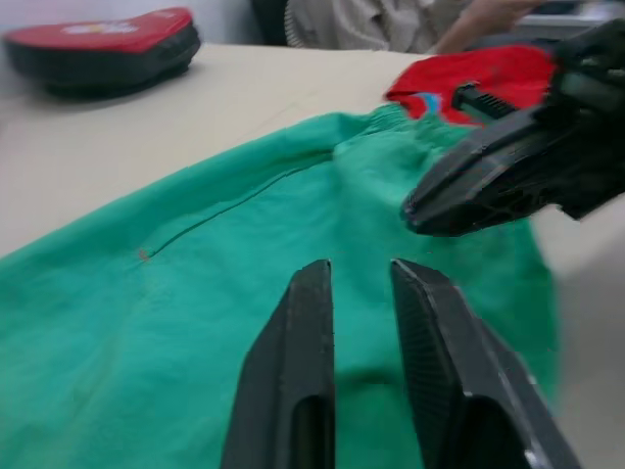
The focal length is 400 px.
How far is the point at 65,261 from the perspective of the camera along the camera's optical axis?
0.204 metres

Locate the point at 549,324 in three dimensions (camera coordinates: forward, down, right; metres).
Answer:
(0.166, 0.038, 0.101)

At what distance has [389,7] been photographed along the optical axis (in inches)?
33.81

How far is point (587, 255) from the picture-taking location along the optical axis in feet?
0.687

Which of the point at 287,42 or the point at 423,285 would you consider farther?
the point at 287,42

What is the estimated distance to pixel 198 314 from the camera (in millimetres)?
183

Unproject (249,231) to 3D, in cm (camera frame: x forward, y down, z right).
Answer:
(23.3, -0.2, -3.7)

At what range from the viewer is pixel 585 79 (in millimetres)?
134

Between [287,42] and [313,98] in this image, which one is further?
[287,42]

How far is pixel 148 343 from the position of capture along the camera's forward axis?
169mm

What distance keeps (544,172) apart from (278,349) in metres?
0.123

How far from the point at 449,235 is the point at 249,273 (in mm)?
103

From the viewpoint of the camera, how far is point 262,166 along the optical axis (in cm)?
26.9

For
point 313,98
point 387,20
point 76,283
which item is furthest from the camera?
point 387,20

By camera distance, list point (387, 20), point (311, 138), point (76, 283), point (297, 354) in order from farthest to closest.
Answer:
point (387, 20) → point (311, 138) → point (76, 283) → point (297, 354)

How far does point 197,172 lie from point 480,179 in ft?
0.568

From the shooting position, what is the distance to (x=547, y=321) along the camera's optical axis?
0.167 meters

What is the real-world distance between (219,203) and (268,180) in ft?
0.123

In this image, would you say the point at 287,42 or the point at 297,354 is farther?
the point at 287,42

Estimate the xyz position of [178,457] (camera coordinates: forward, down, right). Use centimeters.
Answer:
(12.6, 7.1, -4.3)

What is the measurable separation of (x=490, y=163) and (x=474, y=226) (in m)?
0.022

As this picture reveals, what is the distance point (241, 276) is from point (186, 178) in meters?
0.081

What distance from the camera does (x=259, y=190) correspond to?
260 mm
